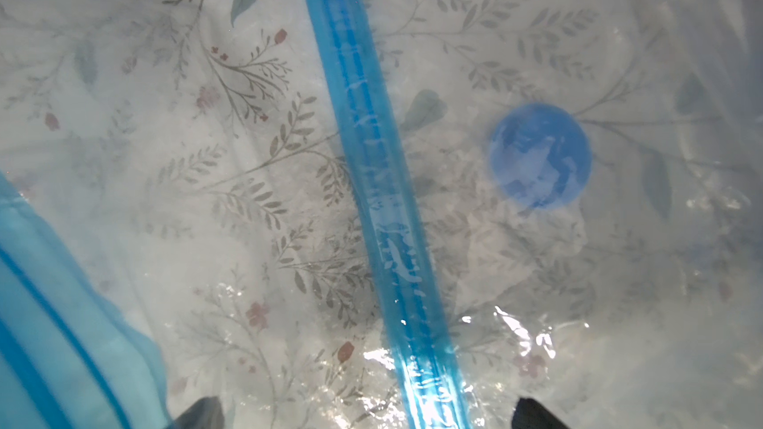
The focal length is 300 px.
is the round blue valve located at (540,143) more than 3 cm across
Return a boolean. true
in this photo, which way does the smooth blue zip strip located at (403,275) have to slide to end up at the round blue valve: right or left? right
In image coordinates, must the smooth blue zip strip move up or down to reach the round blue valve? up
